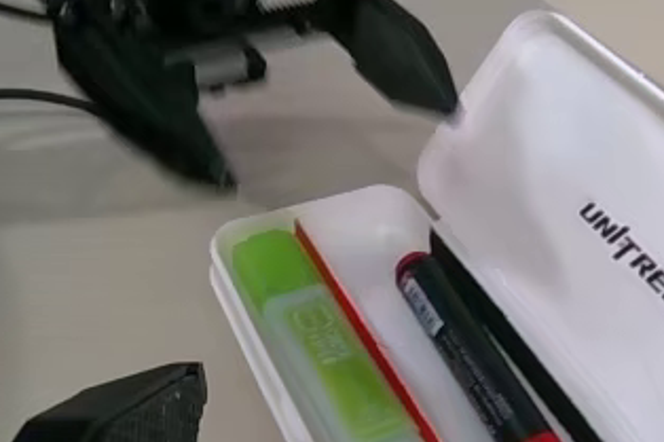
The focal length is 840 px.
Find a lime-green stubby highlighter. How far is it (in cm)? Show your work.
Position in the image: (324, 362)
Opposite edges: (291, 383), (359, 340)
Size in the image = √((359 − 291)² + (383 − 340)²) = 80 px
Actual size ≈ 2.8 cm
Depth = focal length × actual size / size in the image = 840 × 2.8 / 80 = 29.4 cm
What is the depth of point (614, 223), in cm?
27.9
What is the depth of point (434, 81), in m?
0.284
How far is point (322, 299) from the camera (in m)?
0.302
